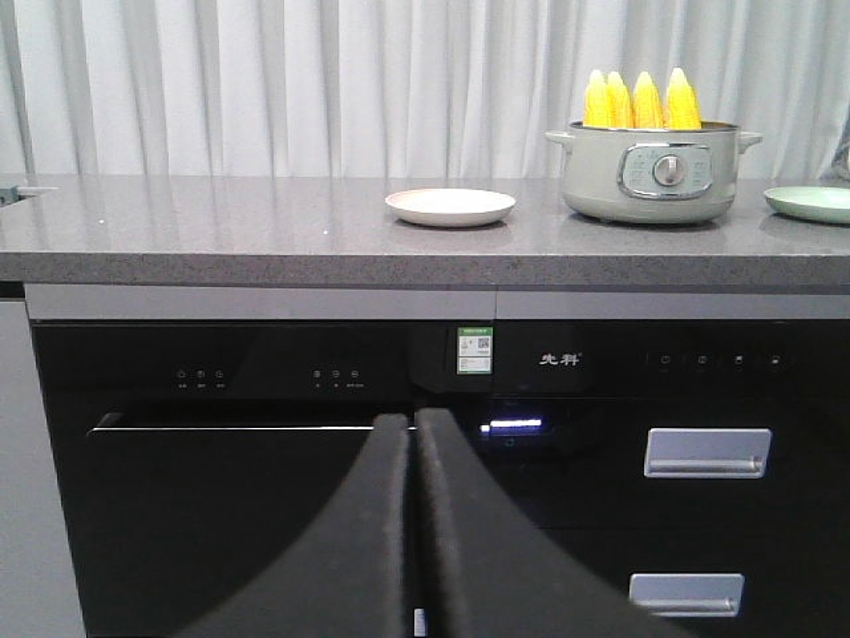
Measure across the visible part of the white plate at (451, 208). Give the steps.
Physical size: about 17.2 cm
Opposite edges: (391, 208), (511, 208)
Size in the image = 511 - 391 = 120 px
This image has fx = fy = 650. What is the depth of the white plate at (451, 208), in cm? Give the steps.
Distance from the camera = focal length * physical size / size in the image = 650 * 17.2 / 120 = 93.2 cm
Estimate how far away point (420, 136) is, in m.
1.37
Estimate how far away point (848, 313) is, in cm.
82.6
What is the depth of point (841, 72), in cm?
130.9
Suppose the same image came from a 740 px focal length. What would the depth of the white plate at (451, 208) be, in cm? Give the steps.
Distance from the camera = focal length * physical size / size in the image = 740 * 17.2 / 120 = 106.1 cm
